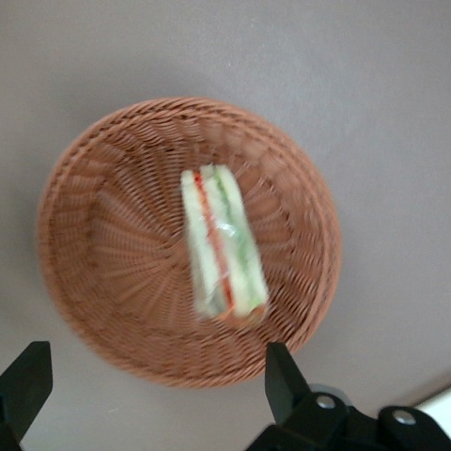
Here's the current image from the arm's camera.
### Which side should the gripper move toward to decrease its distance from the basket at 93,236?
Left

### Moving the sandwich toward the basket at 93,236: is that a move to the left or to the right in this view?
Left

